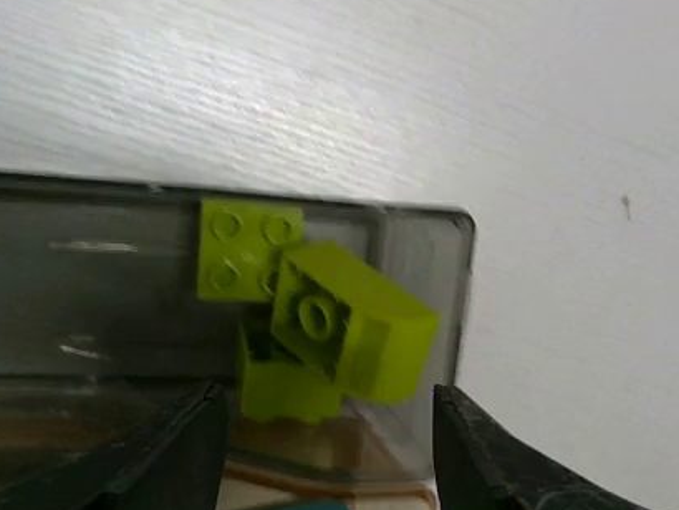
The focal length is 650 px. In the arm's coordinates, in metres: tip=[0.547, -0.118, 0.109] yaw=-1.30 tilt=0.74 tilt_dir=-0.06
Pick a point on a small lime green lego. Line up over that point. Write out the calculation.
Small lime green lego: at (247, 235)
Spot straight below the gripper: (280, 345)
Error right in the image ~ -0.009 m
Error up in the image ~ 0.034 m
Image right, in the arm's axes = (cos(yaw), sin(yaw)) = (cos(-1.30), sin(-1.30)) = (0.267, -0.964)
Image up, in the arm's axes = (-sin(yaw), cos(yaw)) = (0.964, 0.267)
Move = error right * image right + error up * image up = -0.009 * (0.267, -0.964) + 0.034 * (0.964, 0.267) = (0.030, 0.018) m
Goal = tip + move = (0.547, -0.118) + (0.030, 0.018) = (0.577, -0.100) m
Length of the move = sqrt(0.030**2 + 0.018**2) = 0.035 m
Lined up before the move (within 0.02 m)? 0.035 >= 0.02, so no
